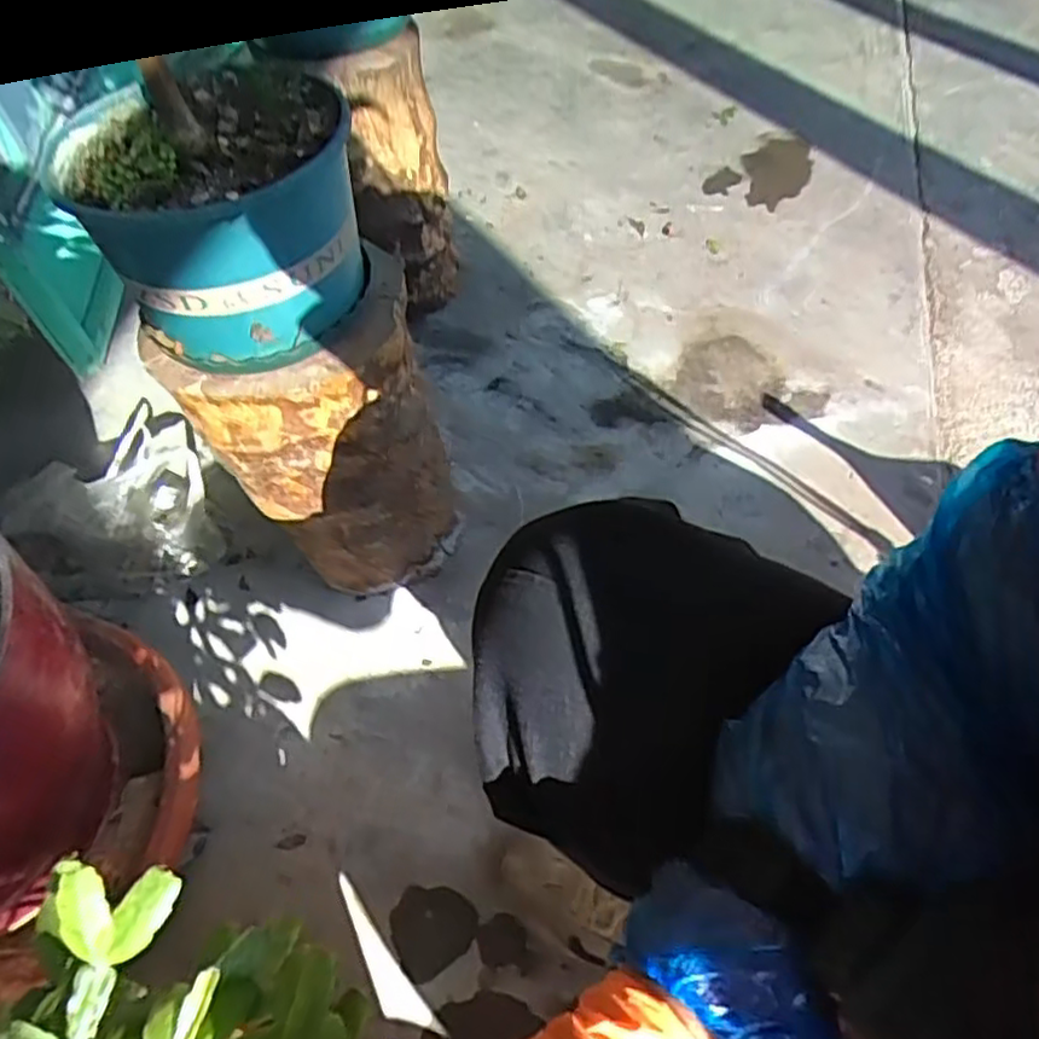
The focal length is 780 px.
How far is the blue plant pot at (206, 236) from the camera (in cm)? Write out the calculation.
Opposite edges: (44, 189), (352, 189)
Actual span ≈ 22.6 cm
Span in pixels = 352 − 44 = 308 px
Depth = focal length × actual span ÷ span in pixels = 780 × 22.6 ÷ 308 = 57.2 cm
